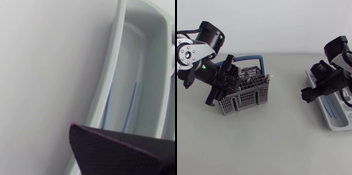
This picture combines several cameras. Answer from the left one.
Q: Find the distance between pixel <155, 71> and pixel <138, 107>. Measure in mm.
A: 53 mm
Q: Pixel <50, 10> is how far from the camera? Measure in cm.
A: 26.4 cm
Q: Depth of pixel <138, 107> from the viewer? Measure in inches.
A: 10.3 in
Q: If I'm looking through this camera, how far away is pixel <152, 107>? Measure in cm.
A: 23.6 cm
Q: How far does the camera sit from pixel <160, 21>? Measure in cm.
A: 27.8 cm
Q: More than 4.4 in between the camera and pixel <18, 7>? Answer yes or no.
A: yes
